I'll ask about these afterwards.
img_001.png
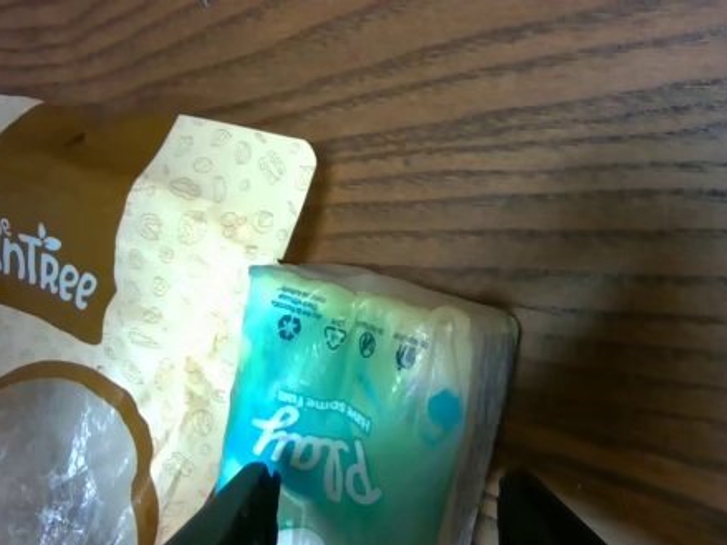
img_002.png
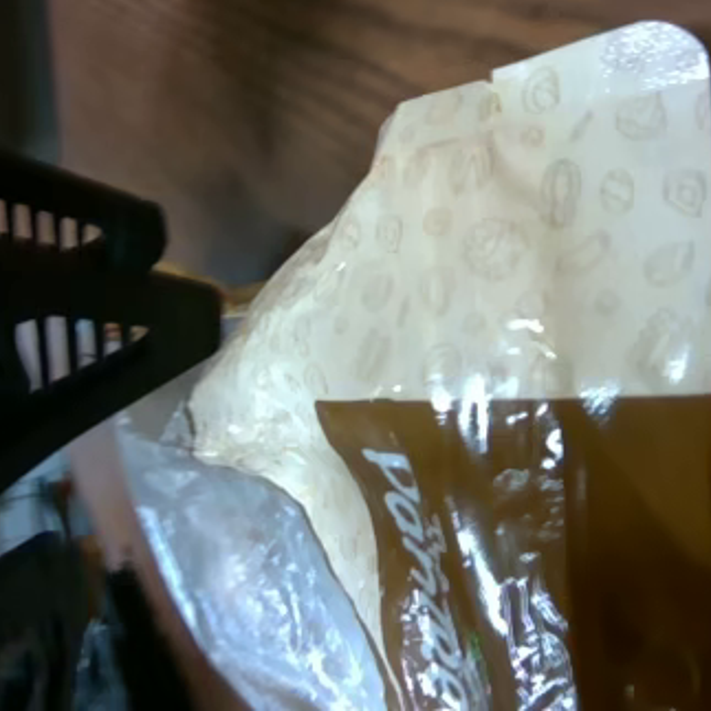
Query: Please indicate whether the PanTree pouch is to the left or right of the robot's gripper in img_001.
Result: Left.
